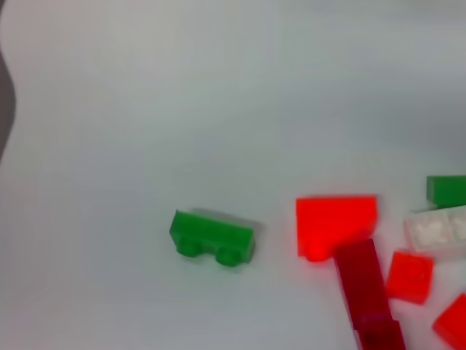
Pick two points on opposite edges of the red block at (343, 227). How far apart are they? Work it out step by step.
Physical span: about 3.1 cm
Opposite edges: (297, 229), (374, 227)
Apparent span = sqrt((374 - 297)^2 + (229 - 227)^2) = 77 px
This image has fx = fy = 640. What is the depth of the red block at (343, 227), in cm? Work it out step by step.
Distance = focal length * physical span / apparent span = 640 * 3.1 / 77 = 25.8 cm
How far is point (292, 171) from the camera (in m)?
0.275
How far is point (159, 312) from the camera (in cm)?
24.9
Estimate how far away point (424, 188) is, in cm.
27.0
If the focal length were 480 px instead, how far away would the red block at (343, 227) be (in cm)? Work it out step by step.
Distance = focal length * physical span / apparent span = 480 * 3.1 / 77 = 19.3 cm
